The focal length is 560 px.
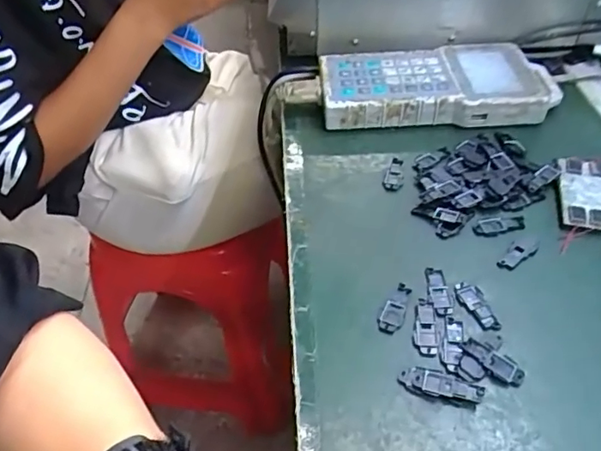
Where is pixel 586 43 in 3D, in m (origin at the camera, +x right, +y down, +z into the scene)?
(0.296, -0.188, 0.574)

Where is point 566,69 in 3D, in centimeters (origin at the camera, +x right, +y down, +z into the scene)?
(27.2, -15.9, 56.8)

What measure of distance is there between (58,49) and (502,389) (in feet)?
1.84

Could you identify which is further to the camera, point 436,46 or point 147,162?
point 147,162

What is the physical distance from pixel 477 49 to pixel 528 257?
0.25m

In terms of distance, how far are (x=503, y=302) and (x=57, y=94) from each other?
550 mm

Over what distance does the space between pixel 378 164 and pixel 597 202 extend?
0.568ft

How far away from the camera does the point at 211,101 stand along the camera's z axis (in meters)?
0.75

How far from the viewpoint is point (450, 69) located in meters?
0.53

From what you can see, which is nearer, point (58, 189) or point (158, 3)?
point (158, 3)

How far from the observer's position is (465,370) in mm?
336

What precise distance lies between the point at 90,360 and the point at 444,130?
1.185 feet

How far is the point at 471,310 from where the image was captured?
1.213 feet

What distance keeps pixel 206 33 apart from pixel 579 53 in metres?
0.48

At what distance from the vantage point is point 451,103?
49.9cm

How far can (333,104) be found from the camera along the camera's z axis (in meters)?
0.50

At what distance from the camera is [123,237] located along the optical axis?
2.496ft

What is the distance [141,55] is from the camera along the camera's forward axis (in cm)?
62.4

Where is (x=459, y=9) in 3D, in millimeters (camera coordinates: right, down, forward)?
(161, -218, 561)

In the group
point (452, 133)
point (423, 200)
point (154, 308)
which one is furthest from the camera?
point (154, 308)

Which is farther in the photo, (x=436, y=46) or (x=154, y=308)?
(x=154, y=308)

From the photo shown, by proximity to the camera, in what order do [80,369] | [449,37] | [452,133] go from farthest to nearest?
[449,37]
[452,133]
[80,369]

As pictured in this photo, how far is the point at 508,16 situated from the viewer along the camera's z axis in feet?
1.88
